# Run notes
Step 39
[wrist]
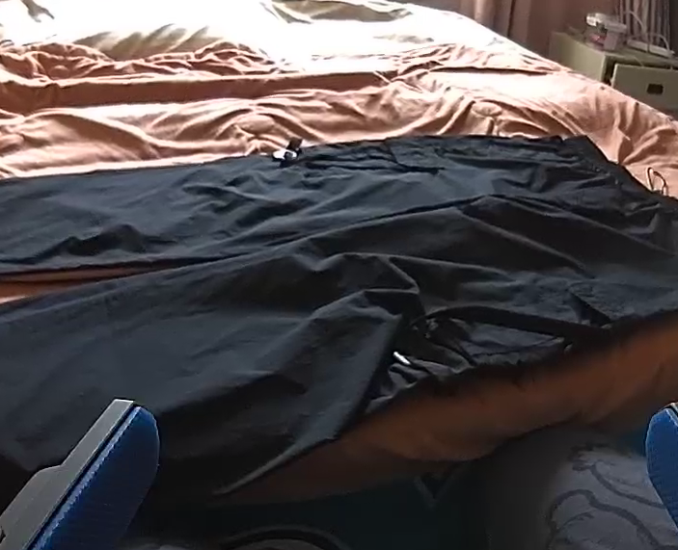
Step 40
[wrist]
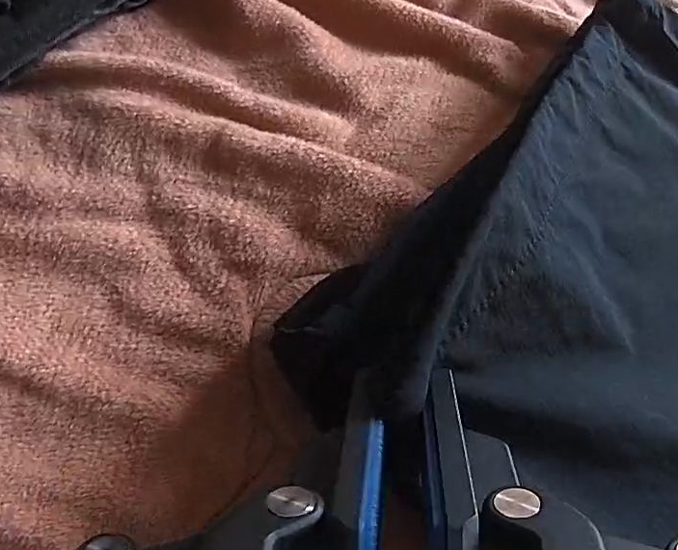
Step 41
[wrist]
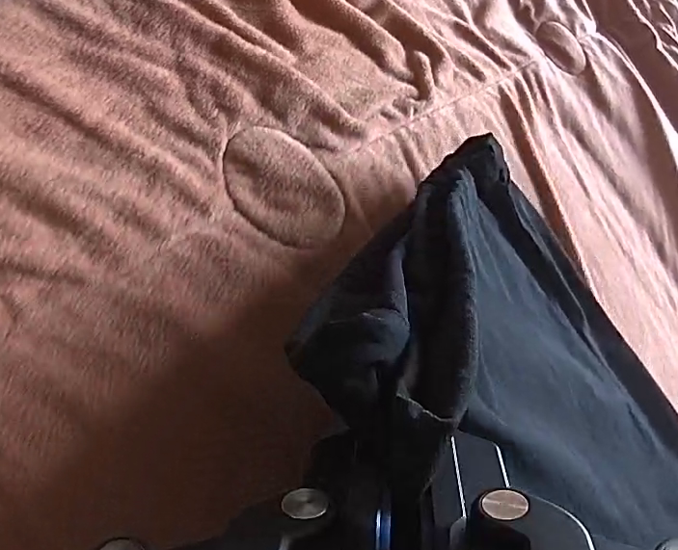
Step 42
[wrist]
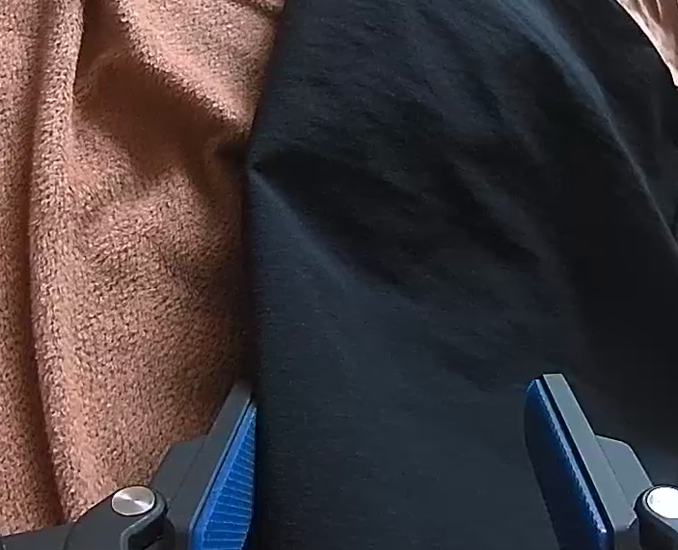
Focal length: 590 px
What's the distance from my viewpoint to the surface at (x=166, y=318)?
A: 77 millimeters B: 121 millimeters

B: 121 millimeters

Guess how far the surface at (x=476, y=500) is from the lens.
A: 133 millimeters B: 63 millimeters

A: 133 millimeters

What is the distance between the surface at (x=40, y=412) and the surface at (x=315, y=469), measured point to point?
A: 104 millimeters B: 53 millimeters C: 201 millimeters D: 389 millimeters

B: 53 millimeters

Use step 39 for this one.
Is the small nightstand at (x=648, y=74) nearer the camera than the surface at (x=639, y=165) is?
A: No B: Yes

A: No

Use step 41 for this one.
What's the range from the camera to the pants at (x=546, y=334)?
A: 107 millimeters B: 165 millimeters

B: 165 millimeters

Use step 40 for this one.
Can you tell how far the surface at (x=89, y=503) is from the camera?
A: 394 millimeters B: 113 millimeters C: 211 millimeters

B: 113 millimeters

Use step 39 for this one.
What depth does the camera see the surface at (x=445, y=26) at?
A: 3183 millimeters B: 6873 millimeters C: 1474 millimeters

C: 1474 millimeters

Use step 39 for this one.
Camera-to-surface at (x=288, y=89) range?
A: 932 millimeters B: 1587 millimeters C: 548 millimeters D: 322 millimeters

A: 932 millimeters

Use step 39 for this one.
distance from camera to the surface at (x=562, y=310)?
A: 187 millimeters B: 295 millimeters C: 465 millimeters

C: 465 millimeters

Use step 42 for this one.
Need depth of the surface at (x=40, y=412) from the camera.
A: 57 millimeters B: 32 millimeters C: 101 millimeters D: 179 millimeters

C: 101 millimeters

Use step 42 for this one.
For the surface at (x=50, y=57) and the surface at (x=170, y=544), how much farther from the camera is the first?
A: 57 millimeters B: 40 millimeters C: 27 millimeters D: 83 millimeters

B: 40 millimeters

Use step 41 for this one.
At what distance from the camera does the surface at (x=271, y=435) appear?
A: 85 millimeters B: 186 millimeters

B: 186 millimeters

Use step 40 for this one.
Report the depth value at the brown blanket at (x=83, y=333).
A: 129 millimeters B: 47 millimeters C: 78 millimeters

A: 129 millimeters

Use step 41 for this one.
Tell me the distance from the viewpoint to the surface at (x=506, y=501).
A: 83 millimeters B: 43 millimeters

A: 83 millimeters

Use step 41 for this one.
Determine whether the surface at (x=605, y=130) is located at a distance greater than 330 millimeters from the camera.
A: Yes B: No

A: Yes

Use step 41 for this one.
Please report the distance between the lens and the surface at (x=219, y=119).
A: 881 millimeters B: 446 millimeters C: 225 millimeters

C: 225 millimeters

